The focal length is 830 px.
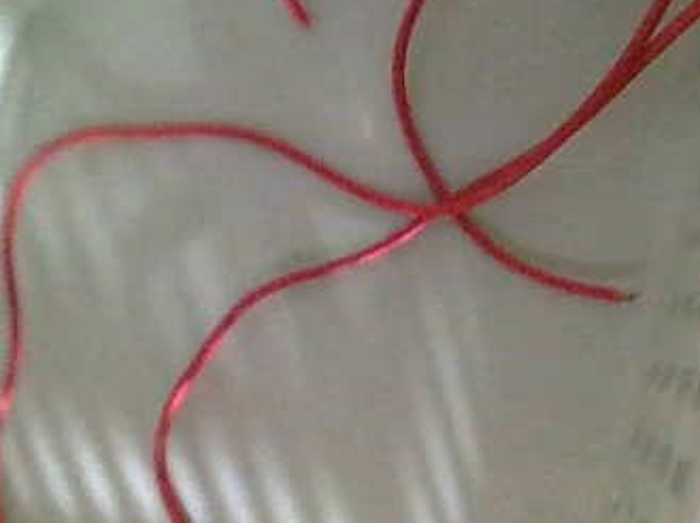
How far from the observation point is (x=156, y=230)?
0.777ft

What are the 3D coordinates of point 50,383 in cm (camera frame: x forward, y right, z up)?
(24.2, -8.9, -3.6)

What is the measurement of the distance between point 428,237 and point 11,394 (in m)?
0.133

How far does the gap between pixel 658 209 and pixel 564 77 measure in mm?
40

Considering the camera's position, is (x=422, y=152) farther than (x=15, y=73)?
No

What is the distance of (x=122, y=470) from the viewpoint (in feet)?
0.769

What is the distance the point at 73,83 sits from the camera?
0.246 m

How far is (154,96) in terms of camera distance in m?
0.240

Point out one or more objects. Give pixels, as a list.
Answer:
- red cable [292, 279]

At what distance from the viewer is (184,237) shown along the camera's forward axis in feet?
0.770

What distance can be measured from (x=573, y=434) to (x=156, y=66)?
152mm

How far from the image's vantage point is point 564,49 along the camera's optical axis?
213 mm

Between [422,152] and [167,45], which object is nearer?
[422,152]

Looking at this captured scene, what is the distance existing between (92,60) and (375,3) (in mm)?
84

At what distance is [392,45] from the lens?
0.224 meters

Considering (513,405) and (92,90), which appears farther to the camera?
(92,90)

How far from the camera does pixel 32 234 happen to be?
246 mm

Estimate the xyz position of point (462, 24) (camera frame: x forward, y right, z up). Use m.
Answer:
(0.220, 0.029, 0.060)
